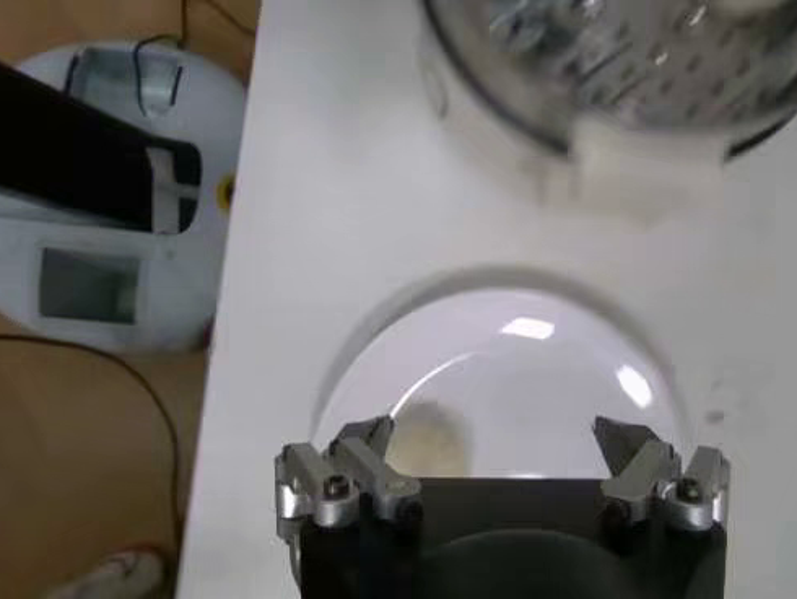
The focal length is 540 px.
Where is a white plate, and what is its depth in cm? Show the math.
Location: (493, 371)
Endpoints: (341, 381), (666, 385)
Span in pixels = √((666 - 341)² + (385 - 381)²) = 325 px
Physical span ≈ 27.1 cm
Distance from the camera = focal length × physical span / span in pixels = 540 × 27.1 / 325 = 45.0 cm
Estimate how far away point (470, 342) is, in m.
0.458
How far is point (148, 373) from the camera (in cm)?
115.4
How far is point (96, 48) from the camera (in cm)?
102.5
